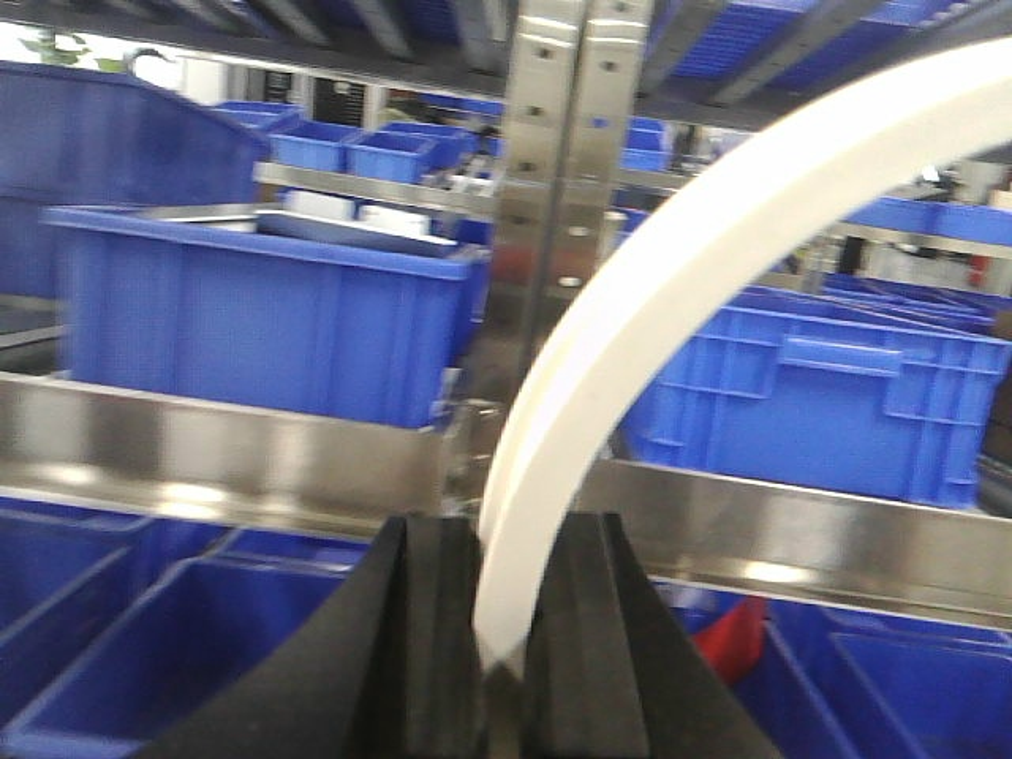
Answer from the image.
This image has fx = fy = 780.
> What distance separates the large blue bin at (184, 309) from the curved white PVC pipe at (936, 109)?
67.6 cm
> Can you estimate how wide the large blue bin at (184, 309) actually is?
14.9 cm
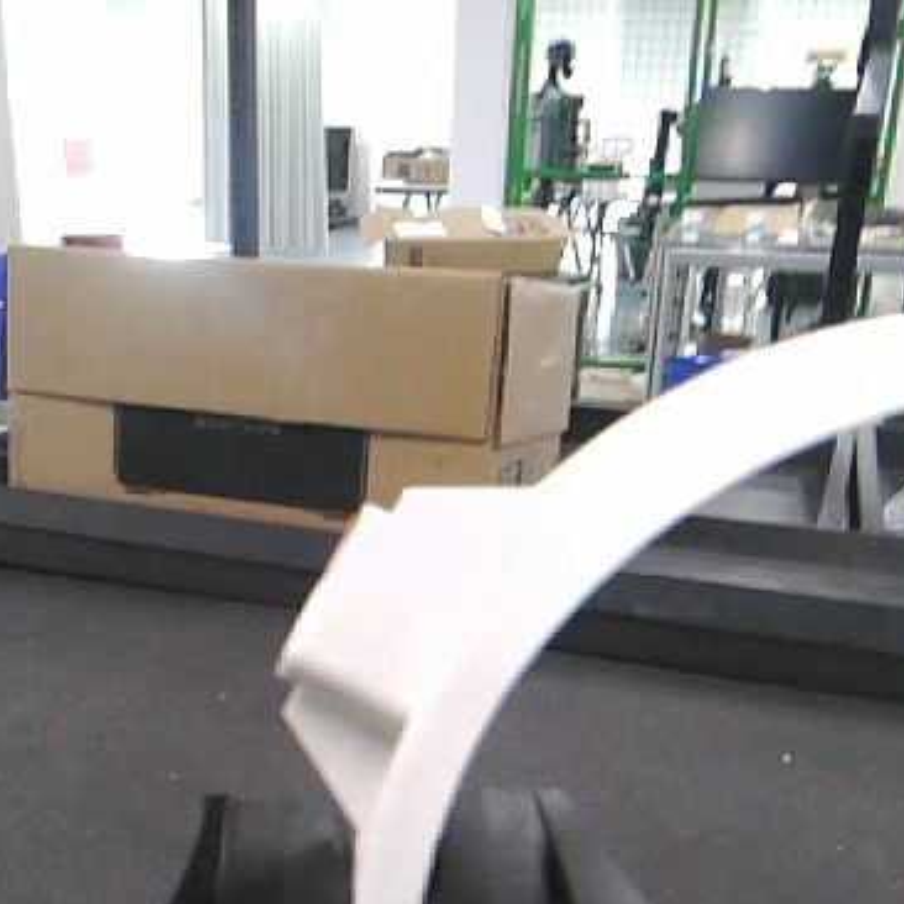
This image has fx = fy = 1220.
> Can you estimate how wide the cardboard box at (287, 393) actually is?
21.0 cm
